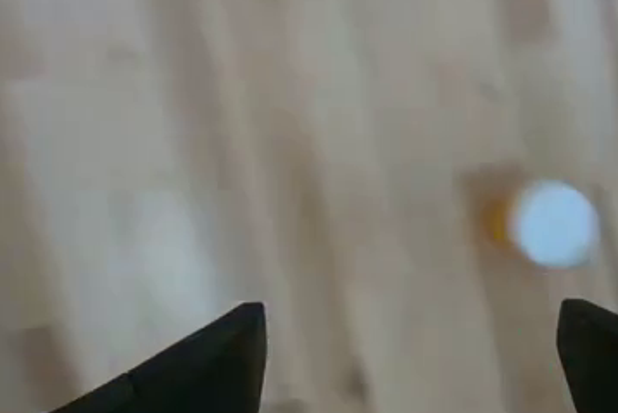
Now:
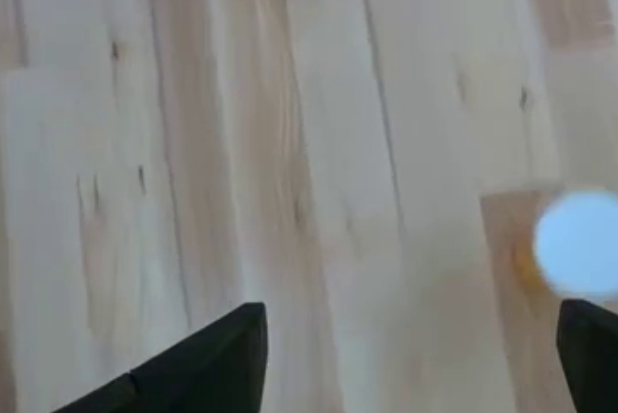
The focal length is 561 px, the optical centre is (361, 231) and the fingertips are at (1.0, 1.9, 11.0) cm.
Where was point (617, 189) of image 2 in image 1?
[564, 167]
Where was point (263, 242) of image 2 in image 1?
[280, 224]
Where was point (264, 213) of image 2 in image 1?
[278, 199]
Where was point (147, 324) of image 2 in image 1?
[187, 299]
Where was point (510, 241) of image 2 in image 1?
[482, 210]
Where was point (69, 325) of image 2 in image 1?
[115, 310]
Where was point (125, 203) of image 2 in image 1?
[150, 198]
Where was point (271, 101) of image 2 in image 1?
[275, 100]
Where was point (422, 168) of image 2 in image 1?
[407, 153]
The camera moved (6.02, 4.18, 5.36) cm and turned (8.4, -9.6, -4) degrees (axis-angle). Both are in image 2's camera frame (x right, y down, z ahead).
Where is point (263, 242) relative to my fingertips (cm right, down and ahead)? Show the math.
Match in image 1: (280, 224)
Lens distortion: small
Corrected for the turn = (280, 224) rotated by (-8.4, 9.6, 4) degrees = (372, 304)
Parallax in x = 372 - 263 = 109 px
Pixels from centre = 372 - 361 = 11 px
Depth = (focal length * move right - pixels from centre * move ahead) / parallax = (561 * 6.02 - 11 * 5.36) / 109 = (3377.22 - 58.96) / 109 = 3318.26 / 109 = 30.4 cm
Right of the camera = (x - centre x) * depth / focal length = (263 - 361) * 30.4 / 561 = -5.3 cm
Down from the camera = (y - centre y) * depth / focal length = (242 - 231) * 30.4 / 561 = 0.6 cm
From the fingertips = (right, down, depth) - fingertips = (-5.3, 0.6, 30.4) - (1.0, 1.9, 11.0) = (-6.3, -1.3, 19.4) cm
Is that point where the fingertips would close? no
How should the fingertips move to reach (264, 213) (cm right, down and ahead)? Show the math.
Match in image 1: (278, 199)
Lens distortion: small
Corrected for the turn = (278, 199) rotated by (-8.4, 9.6, 4) degrees = (372, 279)
Parallax in x = 372 - 264 = 108 px
Pixels from centre = 372 - 361 = 11 px
Depth = (focal length * move right - pixels from centre * move ahead) / parallax = (561 * 6.02 - 11 * 5.36) / 108 = (3377.22 - 58.96) / 108 = 3318.26 / 108 = 30.7 cm
Right of the camera = (x - centre x) * depth / focal length = (264 - 361) * 30.7 / 561 = -5.3 cm
Down from the camera = (y - centre y) * depth / focal length = (213 - 231) * 30.7 / 561 = -1.0 cm
From the fingertips = (right, down, depth) - fingertips = (-5.3, -1.0, 30.7) - (1.0, 1.9, 11.0) = (-6.3, -2.9, 19.7) cm
Is that point where the fingertips would close? no
